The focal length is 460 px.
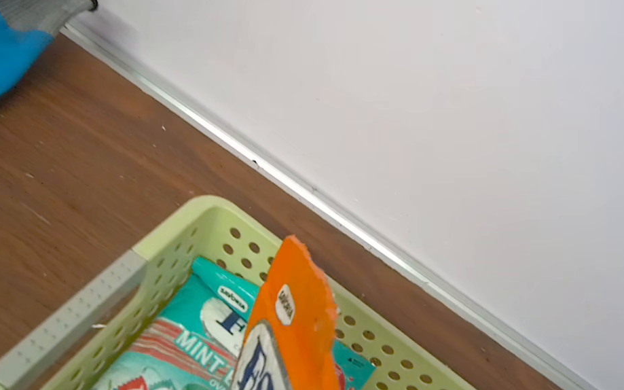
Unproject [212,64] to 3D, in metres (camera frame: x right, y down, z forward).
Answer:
(-0.088, -0.108, 0.424)

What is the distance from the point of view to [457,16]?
0.326 meters

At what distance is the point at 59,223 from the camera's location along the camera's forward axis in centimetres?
34.5

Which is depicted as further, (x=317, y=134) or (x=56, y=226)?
(x=317, y=134)

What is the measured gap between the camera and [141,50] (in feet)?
1.464

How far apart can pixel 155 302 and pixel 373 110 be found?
221mm

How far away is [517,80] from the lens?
330 millimetres

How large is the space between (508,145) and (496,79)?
49mm

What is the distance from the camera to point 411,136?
1.255 ft

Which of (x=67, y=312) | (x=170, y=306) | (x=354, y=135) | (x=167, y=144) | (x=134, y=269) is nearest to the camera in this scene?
(x=67, y=312)

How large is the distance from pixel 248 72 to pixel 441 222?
21.2cm

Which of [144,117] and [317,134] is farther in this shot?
[144,117]

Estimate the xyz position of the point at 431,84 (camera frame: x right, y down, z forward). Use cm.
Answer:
(9.3, -7.7, 35.5)

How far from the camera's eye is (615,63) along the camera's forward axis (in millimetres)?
302

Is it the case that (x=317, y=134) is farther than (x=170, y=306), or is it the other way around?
(x=317, y=134)

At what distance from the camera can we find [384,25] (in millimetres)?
348

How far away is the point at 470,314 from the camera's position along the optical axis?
0.439 metres

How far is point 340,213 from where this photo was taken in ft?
1.461

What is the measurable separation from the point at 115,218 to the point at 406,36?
0.856ft

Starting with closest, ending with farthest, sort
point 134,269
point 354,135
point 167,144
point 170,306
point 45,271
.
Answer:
point 134,269 < point 170,306 < point 45,271 < point 354,135 < point 167,144

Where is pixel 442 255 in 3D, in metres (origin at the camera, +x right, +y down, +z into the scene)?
(0.125, 0.055, 0.426)

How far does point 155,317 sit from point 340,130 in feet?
0.702

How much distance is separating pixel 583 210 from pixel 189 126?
36.6 centimetres
